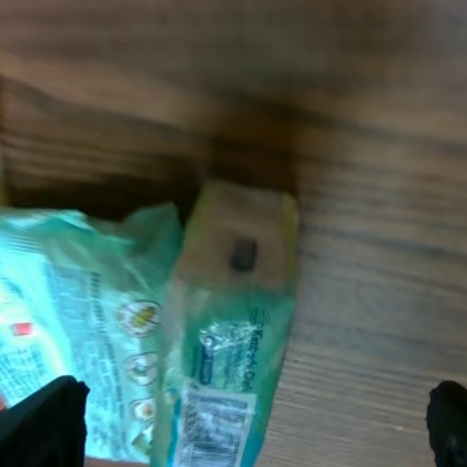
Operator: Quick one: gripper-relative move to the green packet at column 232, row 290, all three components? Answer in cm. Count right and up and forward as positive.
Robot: -0.7, 2.8, 0.0
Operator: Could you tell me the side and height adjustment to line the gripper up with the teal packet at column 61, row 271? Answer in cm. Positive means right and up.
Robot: -5.4, 1.6
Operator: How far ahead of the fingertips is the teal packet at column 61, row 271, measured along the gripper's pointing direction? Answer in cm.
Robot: 2.9
